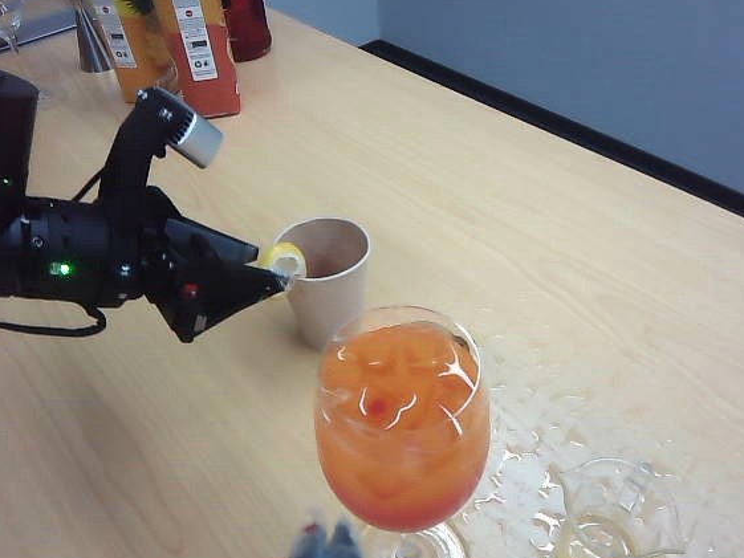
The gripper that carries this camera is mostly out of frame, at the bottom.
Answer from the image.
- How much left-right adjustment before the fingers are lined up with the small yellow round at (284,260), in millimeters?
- Just about 71 mm to the left.
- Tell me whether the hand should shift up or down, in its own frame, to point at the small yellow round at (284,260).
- Go down.
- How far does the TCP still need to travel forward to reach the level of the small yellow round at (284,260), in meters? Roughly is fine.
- Close to 0.32 m.
